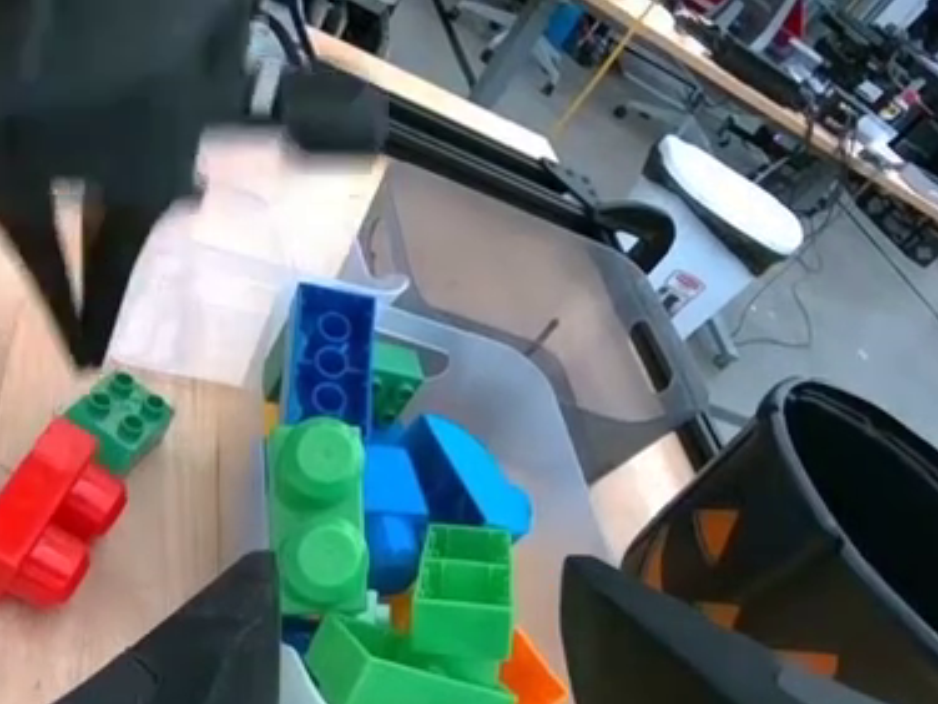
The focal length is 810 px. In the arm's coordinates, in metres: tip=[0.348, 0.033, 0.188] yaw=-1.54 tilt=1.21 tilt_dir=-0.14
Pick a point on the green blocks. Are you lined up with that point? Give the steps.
Green blocks: at (410, 630)
Going straight down, the gripper lands: below the image
Error right in the image ≈ 0.059 m
Error up in the image ≈ 0.079 m
Image right, in the arm's axes = (cos(yaw), sin(yaw)) = (cos(-1.54), sin(-1.54)) = (0.031, -1.000)
Image up, in the arm's axes = (-sin(yaw), cos(yaw)) = (1.000, 0.031)
Move = error right × image right + error up × image up = 0.059 × (0.031, -1.000) + 0.079 × (1.000, 0.031) = (0.081, -0.057) m
New position = tip + move = (0.348, 0.033) + (0.081, -0.057) = (0.429, -0.024) m
Distance to move = √(0.081² + (-0.057)²) = 0.099 m
Lined up (within 0.02 m)? 0.099 ≥ 0.02, so no
